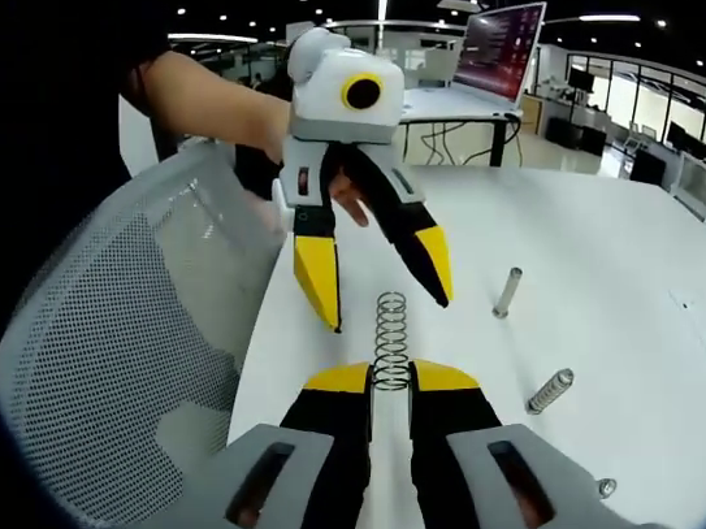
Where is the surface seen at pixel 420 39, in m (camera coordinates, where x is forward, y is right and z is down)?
(3.917, 1.200, -4.348)

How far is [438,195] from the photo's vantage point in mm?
457

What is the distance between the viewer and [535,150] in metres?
3.135

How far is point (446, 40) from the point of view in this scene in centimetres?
380.7

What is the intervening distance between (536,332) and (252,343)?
0.278 m

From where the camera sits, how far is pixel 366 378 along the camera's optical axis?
0.095m

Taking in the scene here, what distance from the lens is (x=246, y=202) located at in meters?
0.333

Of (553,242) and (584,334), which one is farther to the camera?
(553,242)

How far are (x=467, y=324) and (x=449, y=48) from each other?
19.103 ft

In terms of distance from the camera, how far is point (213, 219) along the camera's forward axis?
277 millimetres

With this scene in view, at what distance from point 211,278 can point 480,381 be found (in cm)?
26.8

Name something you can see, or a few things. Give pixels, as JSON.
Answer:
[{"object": "chair", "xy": [111, 315]}]

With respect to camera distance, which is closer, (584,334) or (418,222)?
(418,222)

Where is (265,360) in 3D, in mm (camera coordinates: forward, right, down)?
(235, -81, 89)

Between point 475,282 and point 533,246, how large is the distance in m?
0.129

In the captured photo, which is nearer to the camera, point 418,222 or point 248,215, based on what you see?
point 418,222

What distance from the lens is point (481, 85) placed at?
0.471m

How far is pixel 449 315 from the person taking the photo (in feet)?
0.847
